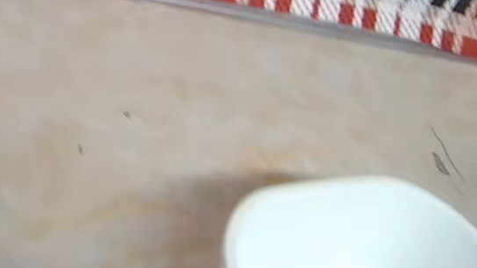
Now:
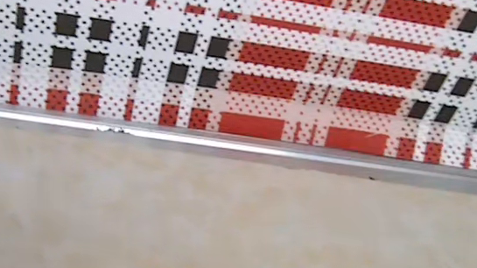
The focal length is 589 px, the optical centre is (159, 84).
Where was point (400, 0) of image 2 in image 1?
out of view
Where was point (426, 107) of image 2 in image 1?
out of view
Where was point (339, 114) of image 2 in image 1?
out of view
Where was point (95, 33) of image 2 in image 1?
out of view
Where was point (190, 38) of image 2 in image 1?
out of view
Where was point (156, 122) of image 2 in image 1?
out of view
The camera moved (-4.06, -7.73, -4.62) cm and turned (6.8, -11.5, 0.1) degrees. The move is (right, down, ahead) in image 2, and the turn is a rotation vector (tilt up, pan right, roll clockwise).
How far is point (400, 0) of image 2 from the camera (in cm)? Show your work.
Match in image 1: out of view, so can't triangulate
Depth by eye ~ 52.1 cm
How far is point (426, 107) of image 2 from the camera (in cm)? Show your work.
Match in image 1: out of view, so can't triangulate
Depth by eye ~ 59.0 cm
